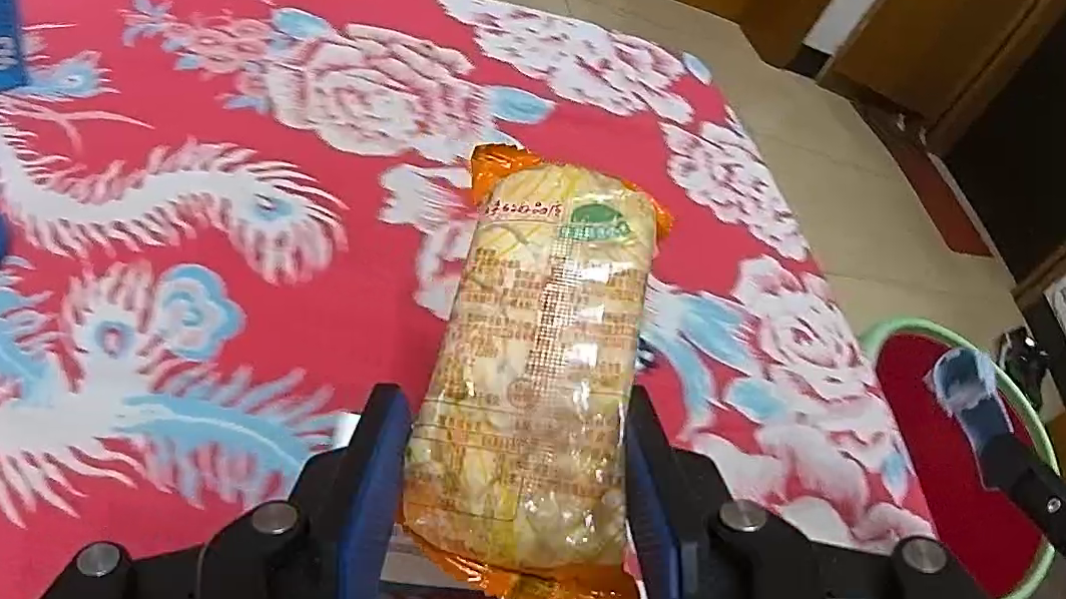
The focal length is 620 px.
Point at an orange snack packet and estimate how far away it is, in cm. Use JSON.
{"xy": [516, 455], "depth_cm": 10.9}
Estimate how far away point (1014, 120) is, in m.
1.996
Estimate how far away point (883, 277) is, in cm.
145.6
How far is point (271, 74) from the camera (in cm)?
27.8
